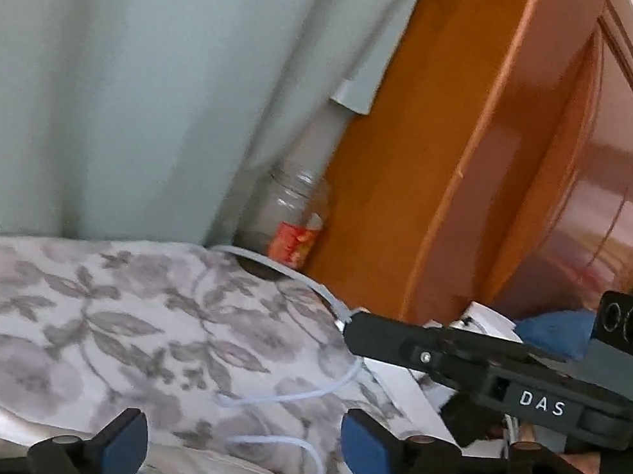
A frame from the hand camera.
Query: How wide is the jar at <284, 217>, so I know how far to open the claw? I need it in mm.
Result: approximately 79 millimeters
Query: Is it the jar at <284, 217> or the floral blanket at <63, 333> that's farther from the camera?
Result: the jar
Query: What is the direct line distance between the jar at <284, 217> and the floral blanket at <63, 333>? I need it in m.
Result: approximately 0.243 meters
